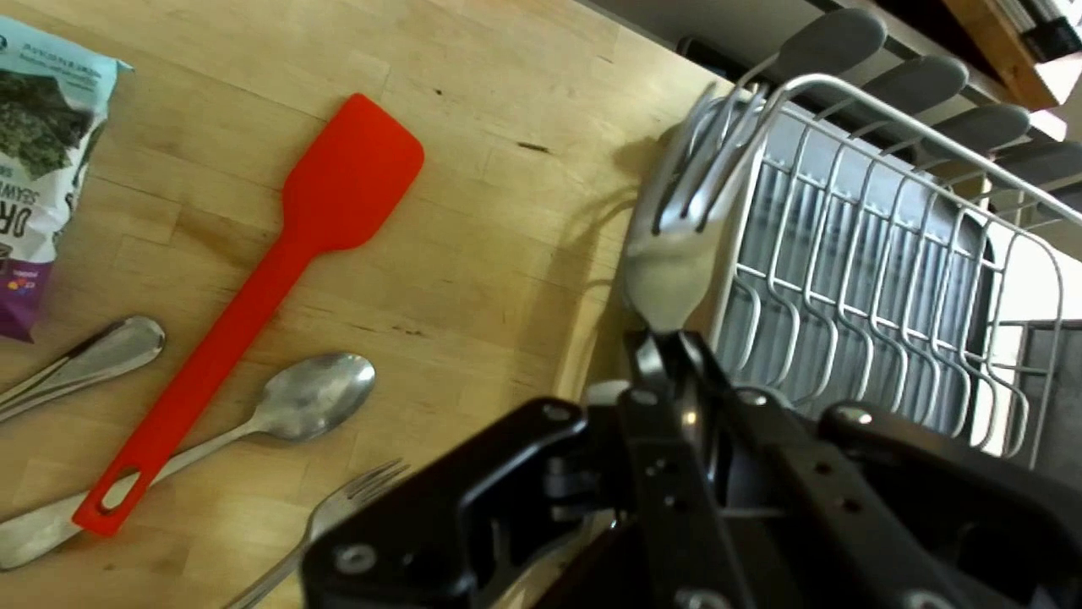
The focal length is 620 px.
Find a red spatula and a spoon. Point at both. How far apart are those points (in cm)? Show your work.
Red spatula: pixel (355, 172), depth: about 35.2 cm
Spoon: pixel (317, 392), depth: about 33.9 cm
Difference in the image plane: about 12.4 cm
Depth difference = 35.2 - 33.9 = 1.3 cm
Total distance = sqrt(difference in the image plane^2 + depth difference^2) = sqrt(12.4^2 + 1.3^2) = 12.5 cm
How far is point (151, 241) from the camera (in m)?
0.319
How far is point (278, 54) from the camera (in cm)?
34.3
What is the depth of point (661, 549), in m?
0.078
